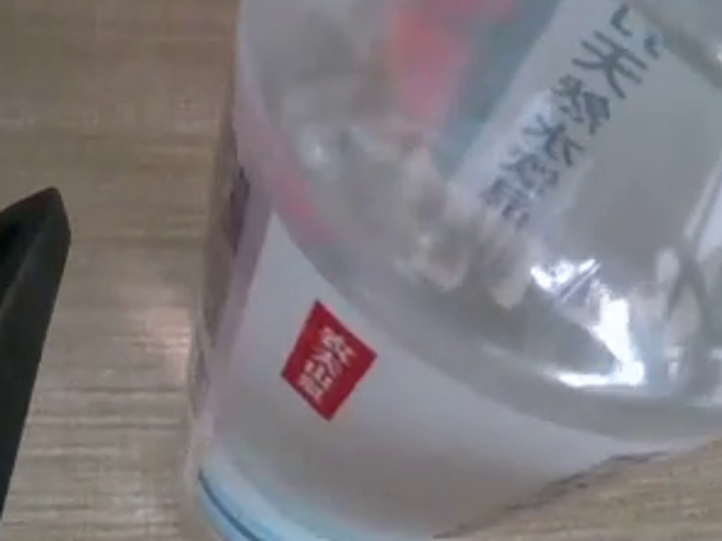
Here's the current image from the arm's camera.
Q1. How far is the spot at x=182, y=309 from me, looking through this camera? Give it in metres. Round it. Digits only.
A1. 0.19

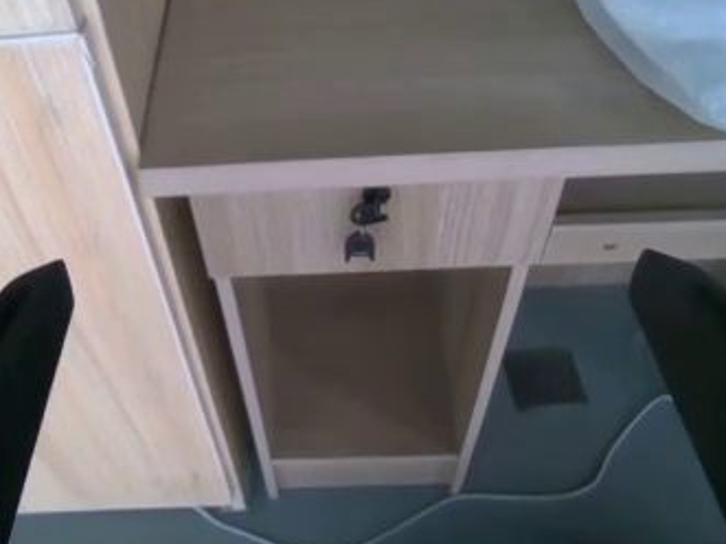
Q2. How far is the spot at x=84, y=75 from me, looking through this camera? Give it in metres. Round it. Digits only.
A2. 0.45

